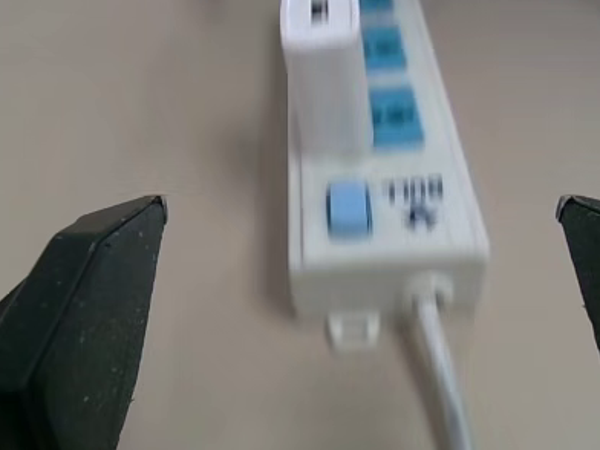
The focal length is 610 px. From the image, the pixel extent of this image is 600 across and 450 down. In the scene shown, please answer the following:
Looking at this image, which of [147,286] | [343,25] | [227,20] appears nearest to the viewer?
[147,286]

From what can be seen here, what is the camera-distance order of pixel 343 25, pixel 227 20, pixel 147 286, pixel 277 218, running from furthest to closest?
pixel 227 20
pixel 277 218
pixel 343 25
pixel 147 286

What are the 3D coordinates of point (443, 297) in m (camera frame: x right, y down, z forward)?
(0.042, 0.021, 0.179)

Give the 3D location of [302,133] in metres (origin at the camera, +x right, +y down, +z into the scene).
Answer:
(0.001, -0.028, 0.184)

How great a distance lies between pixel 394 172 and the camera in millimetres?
182

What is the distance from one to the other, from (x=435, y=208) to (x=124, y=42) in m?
0.183

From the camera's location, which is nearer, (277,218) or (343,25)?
(343,25)

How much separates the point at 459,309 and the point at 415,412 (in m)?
0.034

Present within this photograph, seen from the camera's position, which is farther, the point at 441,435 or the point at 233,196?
the point at 233,196

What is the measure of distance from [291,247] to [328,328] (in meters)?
0.029

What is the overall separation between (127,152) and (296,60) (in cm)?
9.9

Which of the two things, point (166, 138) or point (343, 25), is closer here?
point (343, 25)

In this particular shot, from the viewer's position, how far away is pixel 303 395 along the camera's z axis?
0.564 ft

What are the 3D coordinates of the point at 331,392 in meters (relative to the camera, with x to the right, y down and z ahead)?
(0.009, 0.046, 0.172)

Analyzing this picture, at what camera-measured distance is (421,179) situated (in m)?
0.179

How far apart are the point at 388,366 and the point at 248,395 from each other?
1.58 inches

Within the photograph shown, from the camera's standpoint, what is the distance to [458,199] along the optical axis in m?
0.174

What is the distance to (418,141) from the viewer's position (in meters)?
0.188

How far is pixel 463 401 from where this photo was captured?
166 millimetres

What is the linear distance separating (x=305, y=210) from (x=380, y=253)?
2.6 centimetres

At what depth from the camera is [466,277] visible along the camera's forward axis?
0.173 metres

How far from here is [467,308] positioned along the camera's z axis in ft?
0.597

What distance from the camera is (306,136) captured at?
0.184 m
